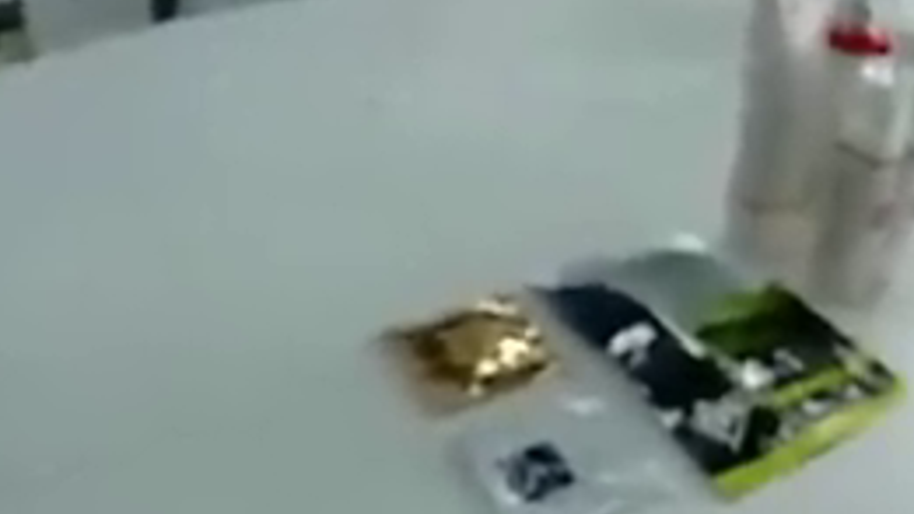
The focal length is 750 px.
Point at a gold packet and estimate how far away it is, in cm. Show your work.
Pixel: (481, 351)
Opposite edges: (404, 376), (537, 332)
Apparent size = sqrt((537 - 404)^2 + (376 - 332)^2) = 140 px
Actual size ≈ 6.5 cm
Distance from the camera = focal length * actual size / apparent size = 750 * 6.5 / 140 = 34.8 cm
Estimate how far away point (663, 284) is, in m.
0.358
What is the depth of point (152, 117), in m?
0.615
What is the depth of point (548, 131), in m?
0.527
